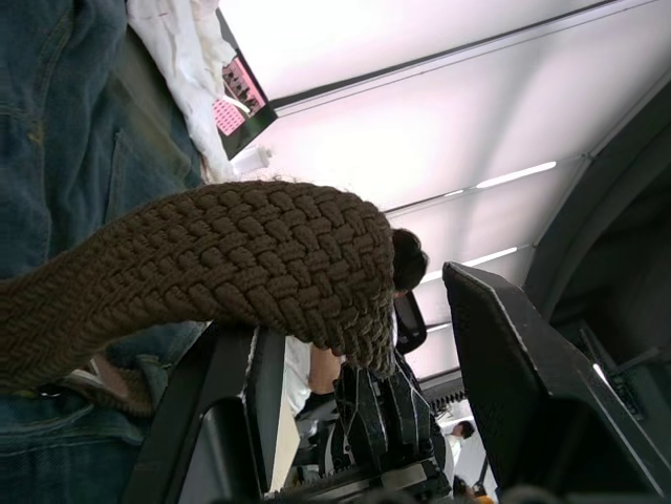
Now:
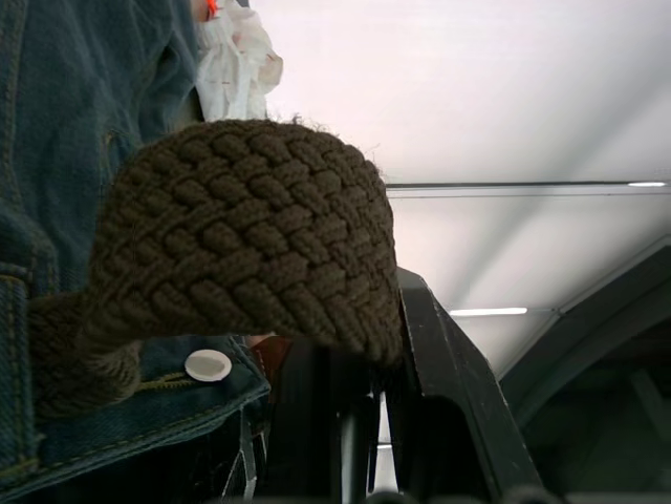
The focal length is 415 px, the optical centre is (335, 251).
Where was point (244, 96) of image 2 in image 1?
[189, 21]
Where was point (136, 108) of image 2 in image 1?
[65, 75]
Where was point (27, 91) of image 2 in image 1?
out of view
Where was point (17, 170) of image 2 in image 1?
out of view
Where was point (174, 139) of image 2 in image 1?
on the gripper
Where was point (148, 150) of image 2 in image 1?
on the gripper
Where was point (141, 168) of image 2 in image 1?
on the gripper
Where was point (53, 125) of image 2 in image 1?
out of view
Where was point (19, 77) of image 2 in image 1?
out of view
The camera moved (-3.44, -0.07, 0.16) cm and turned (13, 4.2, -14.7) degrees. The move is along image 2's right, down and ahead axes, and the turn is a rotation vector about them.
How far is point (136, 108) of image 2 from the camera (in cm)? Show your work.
In image 1: (65, 75)
Lens distortion: small
Without the rotation = (65, 75) rotated by (-13, -4.2, 14.7) degrees = (86, 109)
Disparity in x = 86 - 136 = -50 px
Pixels from centre = 86 - 335 = -249 px
Depth = (focal length · move right - pixels from centre · move ahead) / disparity = (415 · (-3.44) - (-249) · 0.16) / (-50) = (-1427.6 - (-39.84)) / (-50) = -1387.76 / (-50) = 27.8 cm
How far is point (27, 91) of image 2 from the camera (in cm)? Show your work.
In image 1: out of view, so can't triangulate
Depth by eye ≈ 17.5 cm
